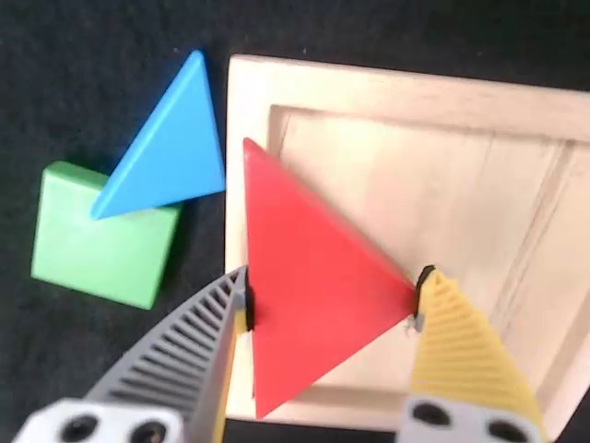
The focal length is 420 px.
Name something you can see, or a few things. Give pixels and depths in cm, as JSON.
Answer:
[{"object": "large red triangle", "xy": [304, 277], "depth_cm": 10.9}, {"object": "flat blue triangle", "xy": [171, 148], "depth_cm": 10.4}, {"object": "green square block", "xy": [101, 235], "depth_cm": 11.0}, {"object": "square wooden tray", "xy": [415, 92], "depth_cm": 9.9}]

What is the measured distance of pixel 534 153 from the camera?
4.28 inches

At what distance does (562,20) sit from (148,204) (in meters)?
0.108

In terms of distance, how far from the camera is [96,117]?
0.107 meters

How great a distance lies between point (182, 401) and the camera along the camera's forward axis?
0.080 metres

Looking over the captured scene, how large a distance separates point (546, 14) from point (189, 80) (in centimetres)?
8.3

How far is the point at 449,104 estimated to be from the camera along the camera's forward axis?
10.1 centimetres

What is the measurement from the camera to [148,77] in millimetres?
103

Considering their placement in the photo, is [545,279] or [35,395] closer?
[545,279]

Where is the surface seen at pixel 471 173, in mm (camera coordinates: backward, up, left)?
(-112, 11, -49)

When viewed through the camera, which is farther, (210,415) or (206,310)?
(206,310)

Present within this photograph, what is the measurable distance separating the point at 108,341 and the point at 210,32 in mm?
102

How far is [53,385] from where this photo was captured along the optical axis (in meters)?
0.149

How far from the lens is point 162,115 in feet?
0.330

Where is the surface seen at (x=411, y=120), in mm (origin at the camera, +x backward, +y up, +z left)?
(-102, 23, -31)

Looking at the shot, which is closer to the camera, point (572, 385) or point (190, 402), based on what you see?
point (190, 402)

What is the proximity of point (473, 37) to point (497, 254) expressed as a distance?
0.060 meters

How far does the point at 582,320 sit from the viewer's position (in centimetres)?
13.1
